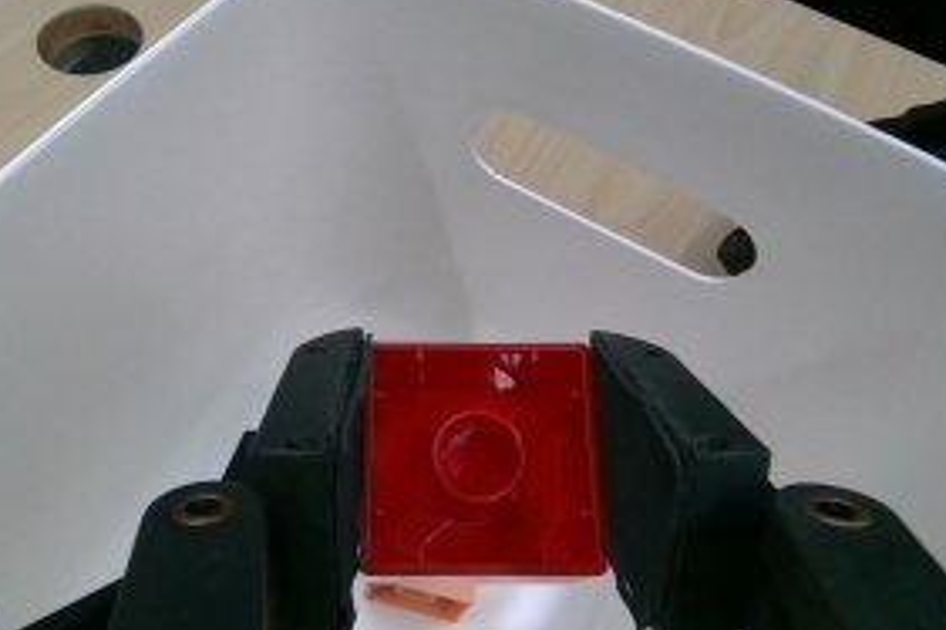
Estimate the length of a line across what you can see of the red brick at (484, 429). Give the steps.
True span ≈ 3.5 cm
Endpoints: (484, 345), (484, 574)
Span in pixels = 574 - 345 = 229 px
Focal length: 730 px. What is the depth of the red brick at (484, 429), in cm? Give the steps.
Distance = focal length · true span / span in pixels = 730 · 3.5 / 229 = 11.2 cm
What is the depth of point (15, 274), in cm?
14.3
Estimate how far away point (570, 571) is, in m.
0.10
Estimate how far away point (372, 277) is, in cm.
27.1
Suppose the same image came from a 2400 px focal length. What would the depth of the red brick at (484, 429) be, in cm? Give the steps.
Distance = focal length · true span / span in pixels = 2400 · 3.5 / 229 = 36.7 cm
